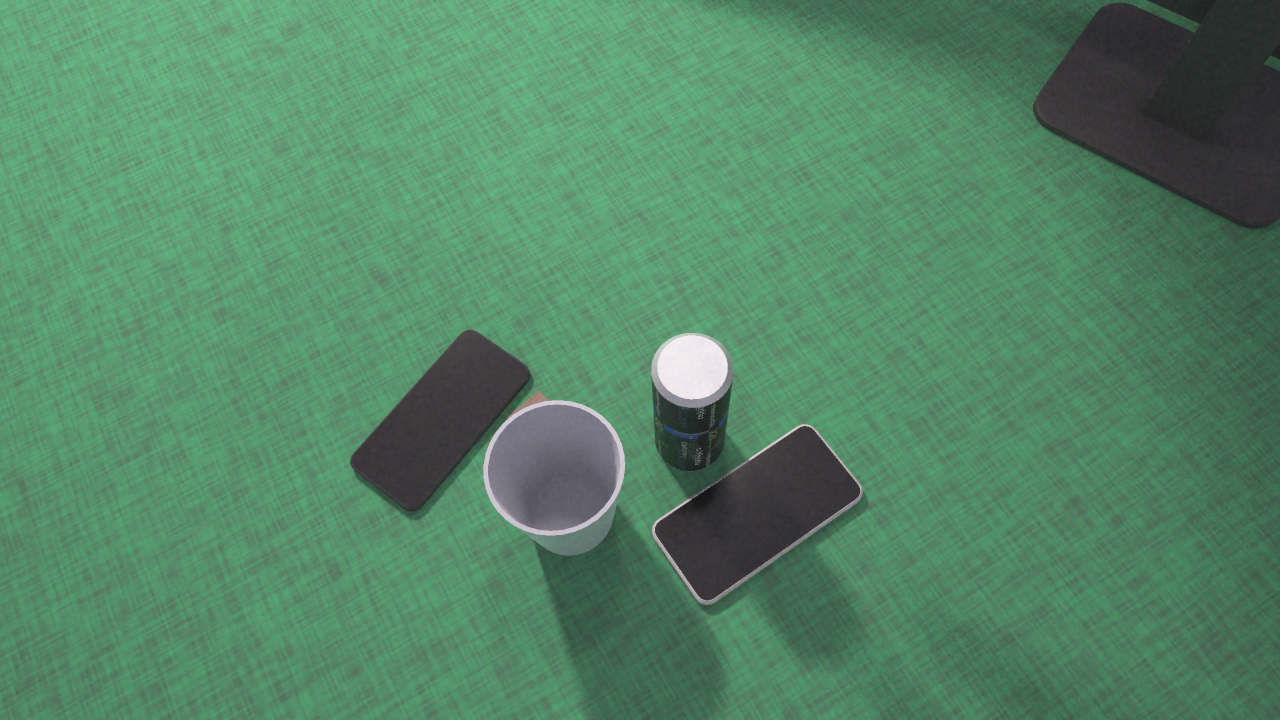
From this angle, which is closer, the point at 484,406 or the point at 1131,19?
the point at 484,406

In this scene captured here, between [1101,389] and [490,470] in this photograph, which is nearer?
[490,470]

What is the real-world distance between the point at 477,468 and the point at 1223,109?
670mm

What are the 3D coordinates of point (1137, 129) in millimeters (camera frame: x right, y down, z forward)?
(431, -200, 832)

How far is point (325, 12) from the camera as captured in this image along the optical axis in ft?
3.069

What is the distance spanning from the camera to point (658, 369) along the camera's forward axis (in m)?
0.614

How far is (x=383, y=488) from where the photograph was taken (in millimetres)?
718

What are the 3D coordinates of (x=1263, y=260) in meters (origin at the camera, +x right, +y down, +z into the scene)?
(0.510, -0.081, 0.785)

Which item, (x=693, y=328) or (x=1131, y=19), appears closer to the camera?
(x=693, y=328)

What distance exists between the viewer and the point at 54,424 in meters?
0.758

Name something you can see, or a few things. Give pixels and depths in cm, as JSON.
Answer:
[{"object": "phone", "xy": [440, 420], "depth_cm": 74.0}, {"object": "can", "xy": [691, 400], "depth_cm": 60.5}]

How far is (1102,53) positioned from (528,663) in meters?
0.725

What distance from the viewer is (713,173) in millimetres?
840

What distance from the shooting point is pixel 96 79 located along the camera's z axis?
2.982 ft

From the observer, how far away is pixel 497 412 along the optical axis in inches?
29.22

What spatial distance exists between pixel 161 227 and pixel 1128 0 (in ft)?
2.983

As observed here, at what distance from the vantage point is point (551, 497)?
28.16 inches

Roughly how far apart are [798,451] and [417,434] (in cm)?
29.0
